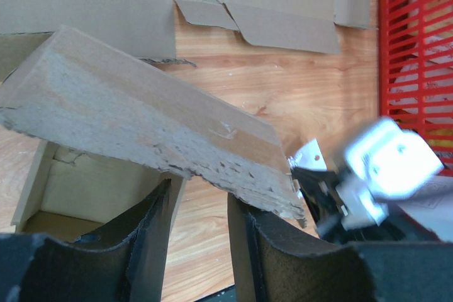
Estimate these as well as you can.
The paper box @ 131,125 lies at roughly 3.6 inches from the camera.
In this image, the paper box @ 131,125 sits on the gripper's left.
